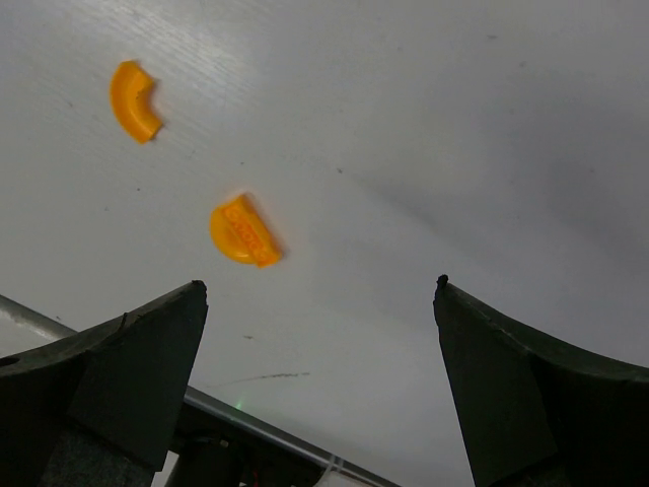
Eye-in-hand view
Question: Please report the distance between the lens and the surface at <306, 441>. (in centimeters) Tell me briefly.
Answer: That's 37.4 cm.

Question: dist the metal rail located at <254, 421> to the surface at <134, 329>? (in centimeters) Tell me briefly.
Answer: Just about 30.7 cm.

Question: What depth does the camera see the metal rail located at <254, 421> at? (in centimeters) Tell me briefly.
Answer: Estimated at 36.7 cm.

Question: What's the extra depth of the surface at <255, 445> beyond the surface at <134, 329>? (in centimeters) Tell me briefly.
Answer: Roughly 27.6 cm farther from the camera.

Question: Give me the depth of the surface at <120, 94>. (in centimeters) Tell me briefly.
Answer: Somewhere near 21.9 cm.

